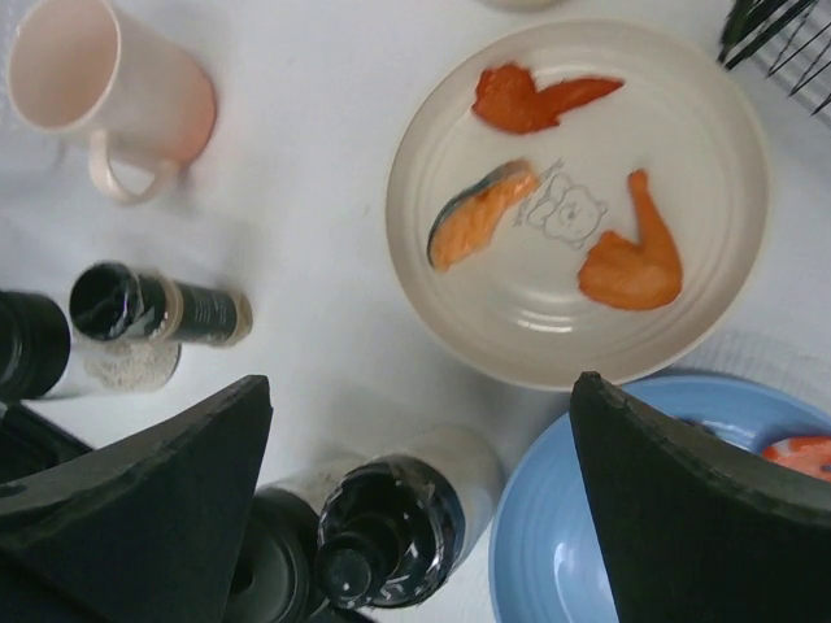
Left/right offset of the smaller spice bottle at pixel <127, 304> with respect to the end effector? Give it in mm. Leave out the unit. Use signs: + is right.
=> -145
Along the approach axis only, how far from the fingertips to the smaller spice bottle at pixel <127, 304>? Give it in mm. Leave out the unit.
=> 97
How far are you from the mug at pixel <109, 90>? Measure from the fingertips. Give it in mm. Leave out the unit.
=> 276
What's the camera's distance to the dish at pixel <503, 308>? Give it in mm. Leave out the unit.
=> 320
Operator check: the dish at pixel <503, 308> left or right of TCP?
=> right
